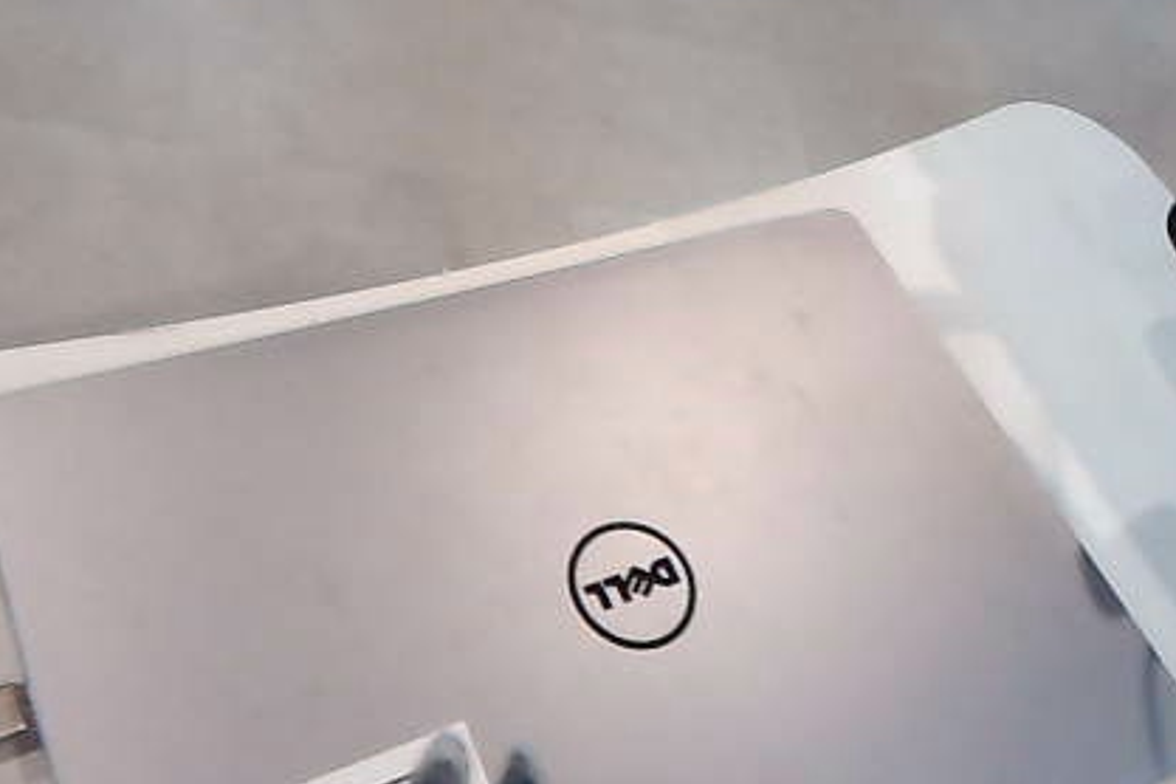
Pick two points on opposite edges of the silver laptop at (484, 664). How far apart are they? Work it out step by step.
Real span ≈ 32.1 cm
Opposite edges: (51, 763), (1066, 532)
Span in the image = √((1066 - 51)² + (763 - 532)²) = 1041 px
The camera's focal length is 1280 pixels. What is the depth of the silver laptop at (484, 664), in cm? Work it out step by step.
Distance = focal length · real span / span in the image = 1280 · 32.1 / 1041 = 39.5 cm
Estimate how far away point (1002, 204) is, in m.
0.568
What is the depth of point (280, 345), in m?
0.397
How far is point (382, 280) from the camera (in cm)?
128.4
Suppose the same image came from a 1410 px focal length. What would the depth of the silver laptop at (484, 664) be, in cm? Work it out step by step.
Distance = focal length · real span / span in the image = 1410 · 32.1 / 1041 = 43.5 cm
